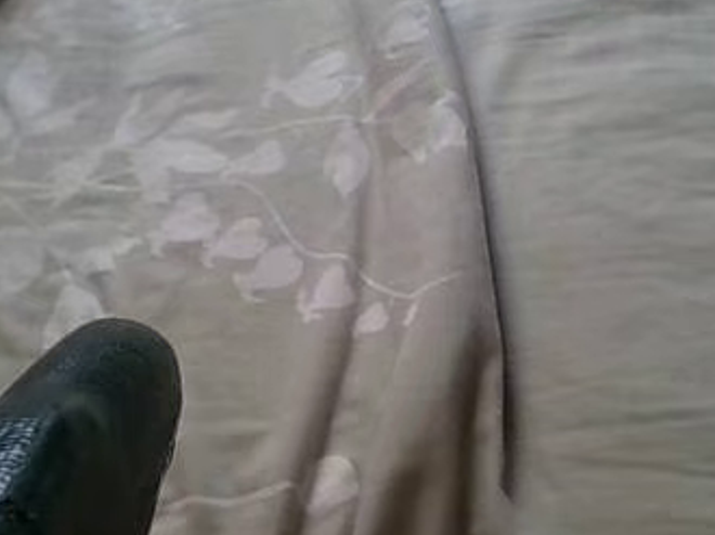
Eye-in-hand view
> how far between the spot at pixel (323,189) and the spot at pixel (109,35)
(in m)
0.166 m.
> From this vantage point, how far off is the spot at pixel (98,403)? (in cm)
8.0 cm.
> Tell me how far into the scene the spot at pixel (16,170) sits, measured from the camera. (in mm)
410 mm.
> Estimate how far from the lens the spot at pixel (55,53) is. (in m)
0.454 m.
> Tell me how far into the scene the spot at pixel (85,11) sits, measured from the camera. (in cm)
47.0 cm.
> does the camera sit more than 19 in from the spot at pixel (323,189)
No.
